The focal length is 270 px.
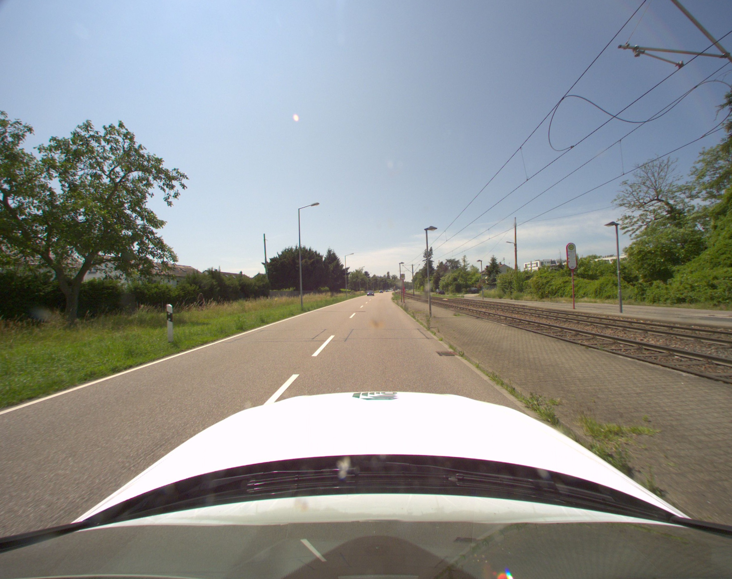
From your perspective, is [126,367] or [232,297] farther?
[232,297]

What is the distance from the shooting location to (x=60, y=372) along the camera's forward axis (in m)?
5.26

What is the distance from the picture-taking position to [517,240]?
3966cm

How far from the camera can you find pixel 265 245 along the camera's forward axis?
41.8 m

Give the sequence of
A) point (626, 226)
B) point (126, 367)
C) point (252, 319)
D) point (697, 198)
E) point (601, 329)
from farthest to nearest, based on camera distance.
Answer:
point (626, 226) > point (697, 198) > point (252, 319) > point (601, 329) > point (126, 367)

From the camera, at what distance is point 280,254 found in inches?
2272

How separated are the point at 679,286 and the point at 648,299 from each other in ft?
7.06

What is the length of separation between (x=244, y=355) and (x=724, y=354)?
1106cm

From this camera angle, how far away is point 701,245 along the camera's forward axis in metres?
25.7

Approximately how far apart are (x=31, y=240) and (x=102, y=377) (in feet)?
42.1

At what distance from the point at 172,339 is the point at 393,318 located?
9.95m

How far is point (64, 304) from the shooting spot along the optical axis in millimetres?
15150

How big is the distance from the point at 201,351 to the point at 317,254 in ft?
193

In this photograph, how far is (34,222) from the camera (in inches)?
441

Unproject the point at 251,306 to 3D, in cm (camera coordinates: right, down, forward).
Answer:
(-862, 135, 1976)

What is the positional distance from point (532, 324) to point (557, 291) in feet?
67.4

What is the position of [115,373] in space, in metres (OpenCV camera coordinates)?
(-5.05, 1.68, 5.41)

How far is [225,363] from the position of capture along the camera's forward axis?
20.0 feet

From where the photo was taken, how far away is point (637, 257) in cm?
2584

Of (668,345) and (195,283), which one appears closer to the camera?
(668,345)

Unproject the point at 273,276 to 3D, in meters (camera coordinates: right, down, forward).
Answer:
(-19.93, -2.40, 55.88)

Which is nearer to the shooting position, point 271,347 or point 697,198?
point 271,347

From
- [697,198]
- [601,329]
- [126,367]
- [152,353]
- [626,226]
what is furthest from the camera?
[626,226]
